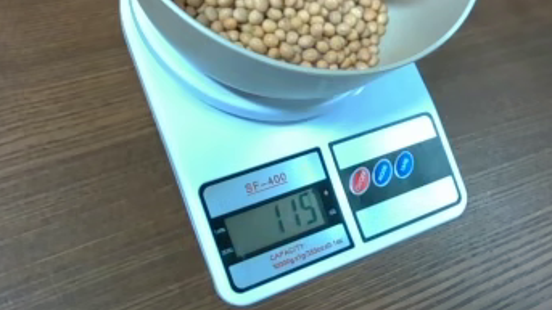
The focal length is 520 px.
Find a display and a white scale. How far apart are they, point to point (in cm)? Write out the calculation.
Display: pixel (261, 227), depth ≈ 25.5 cm
White scale: pixel (319, 179), depth ≈ 26.8 cm
Difference in the image plane ≈ 3.7 cm
Depth difference = 26.8 - 25.5 = 1.3 cm
Distance = sqrt(difference in the image plane^2 + depth difference^2) = sqrt(3.7^2 + 1.3^2) = 3.9 cm
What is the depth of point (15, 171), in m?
0.252
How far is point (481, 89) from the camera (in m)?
0.337
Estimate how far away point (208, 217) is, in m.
0.248
